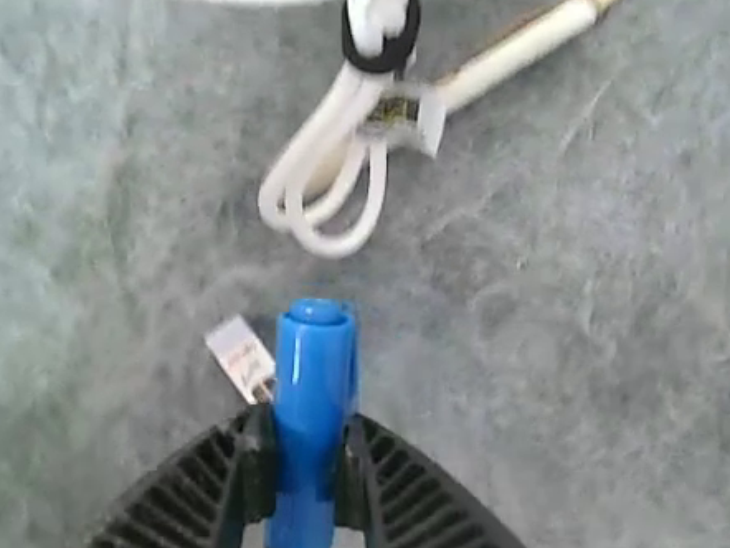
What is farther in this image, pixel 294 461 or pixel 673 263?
pixel 673 263

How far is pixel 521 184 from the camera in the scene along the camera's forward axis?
278mm

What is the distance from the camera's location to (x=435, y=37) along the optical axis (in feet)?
0.925

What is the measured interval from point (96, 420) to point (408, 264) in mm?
130

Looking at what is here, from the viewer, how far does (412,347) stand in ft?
0.901

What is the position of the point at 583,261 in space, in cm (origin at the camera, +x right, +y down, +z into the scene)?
(8.0, -0.4, 27.5)

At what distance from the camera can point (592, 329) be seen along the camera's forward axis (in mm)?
274

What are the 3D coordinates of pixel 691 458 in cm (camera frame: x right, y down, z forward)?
(11.9, 6.7, 27.1)

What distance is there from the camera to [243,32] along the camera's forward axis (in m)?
0.283

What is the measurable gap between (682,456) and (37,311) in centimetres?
24.4

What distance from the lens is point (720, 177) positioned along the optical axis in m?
0.277

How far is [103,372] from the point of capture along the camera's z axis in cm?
27.5

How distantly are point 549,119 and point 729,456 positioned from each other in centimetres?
13.9

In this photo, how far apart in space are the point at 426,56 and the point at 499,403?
131 millimetres

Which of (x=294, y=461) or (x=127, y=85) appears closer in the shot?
(x=294, y=461)

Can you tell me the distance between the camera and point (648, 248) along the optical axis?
0.276 m

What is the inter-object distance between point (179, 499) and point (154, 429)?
178 millimetres

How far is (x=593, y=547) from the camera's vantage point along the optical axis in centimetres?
26.9

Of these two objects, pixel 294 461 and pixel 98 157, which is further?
pixel 98 157

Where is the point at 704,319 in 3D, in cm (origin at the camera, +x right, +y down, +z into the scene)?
(12.4, 1.7, 27.4)
